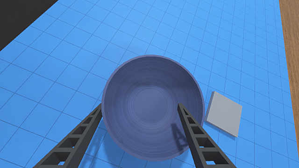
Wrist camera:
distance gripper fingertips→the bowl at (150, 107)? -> 3.2 cm
